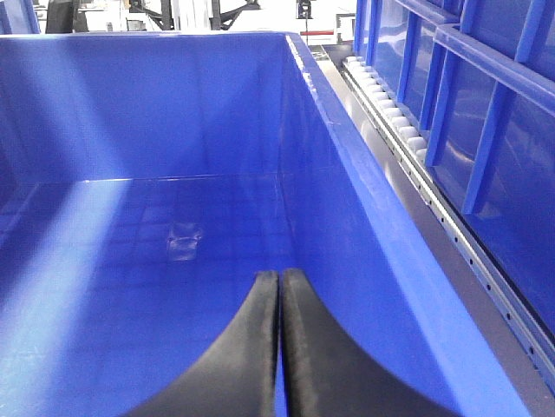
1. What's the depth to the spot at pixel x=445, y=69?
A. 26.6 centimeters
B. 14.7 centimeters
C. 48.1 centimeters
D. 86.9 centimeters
C
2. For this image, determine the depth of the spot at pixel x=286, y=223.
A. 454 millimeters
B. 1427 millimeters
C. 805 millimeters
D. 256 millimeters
A
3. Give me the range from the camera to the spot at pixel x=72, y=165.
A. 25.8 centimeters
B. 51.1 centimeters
B
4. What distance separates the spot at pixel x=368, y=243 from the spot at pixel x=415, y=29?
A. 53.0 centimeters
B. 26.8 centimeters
A
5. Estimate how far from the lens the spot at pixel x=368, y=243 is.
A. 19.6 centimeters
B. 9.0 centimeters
A
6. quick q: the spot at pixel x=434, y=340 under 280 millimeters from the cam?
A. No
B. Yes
B
